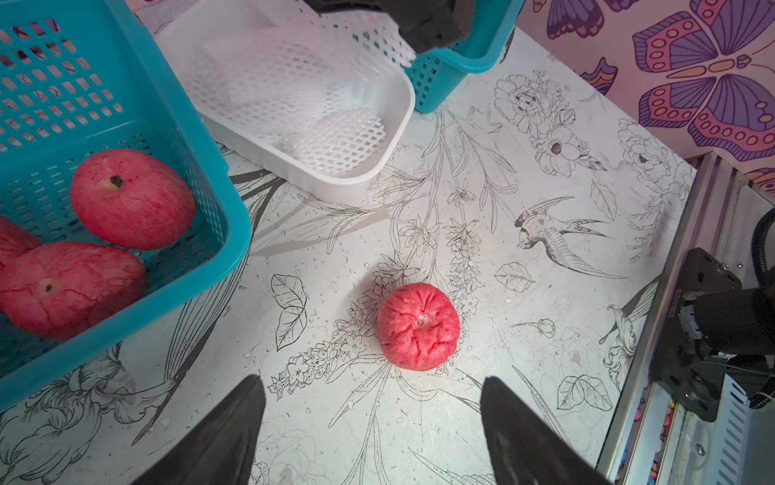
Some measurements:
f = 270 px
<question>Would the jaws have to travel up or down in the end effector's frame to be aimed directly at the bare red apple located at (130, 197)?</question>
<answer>up</answer>
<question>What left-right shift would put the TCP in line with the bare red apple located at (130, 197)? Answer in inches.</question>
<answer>7 in left</answer>
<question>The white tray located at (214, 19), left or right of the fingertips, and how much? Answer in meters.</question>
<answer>0.17 m left</answer>
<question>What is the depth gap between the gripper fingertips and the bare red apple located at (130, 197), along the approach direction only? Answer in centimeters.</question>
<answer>12 cm</answer>
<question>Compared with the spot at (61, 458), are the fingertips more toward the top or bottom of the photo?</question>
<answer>top</answer>
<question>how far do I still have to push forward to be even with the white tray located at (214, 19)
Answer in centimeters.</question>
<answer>30 cm</answer>
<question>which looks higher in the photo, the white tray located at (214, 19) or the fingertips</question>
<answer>the white tray located at (214, 19)</answer>
